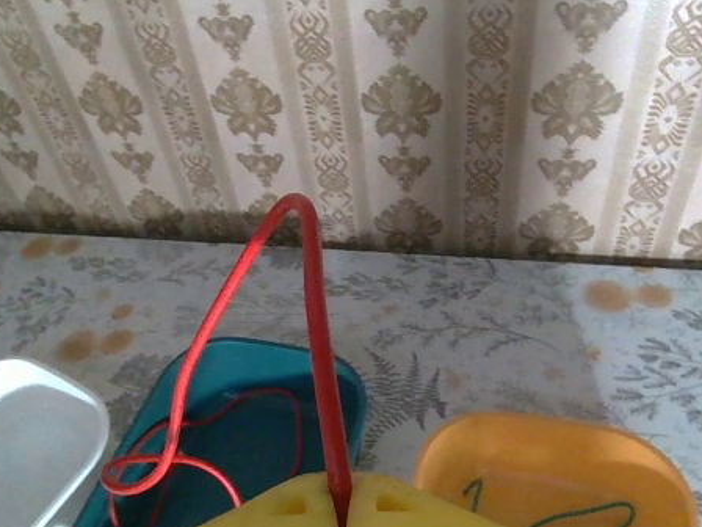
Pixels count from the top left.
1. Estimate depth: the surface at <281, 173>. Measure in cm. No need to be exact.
I'd estimate 61 centimeters.
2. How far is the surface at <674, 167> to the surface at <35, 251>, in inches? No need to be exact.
The distance is about 26 inches.
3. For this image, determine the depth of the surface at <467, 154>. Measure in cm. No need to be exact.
Looks like 55 centimeters.
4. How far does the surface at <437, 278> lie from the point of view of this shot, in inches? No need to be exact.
It's roughly 23 inches from the lens.
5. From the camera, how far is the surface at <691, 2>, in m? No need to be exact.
Maybe 0.43 meters.
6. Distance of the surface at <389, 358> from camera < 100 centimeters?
Yes
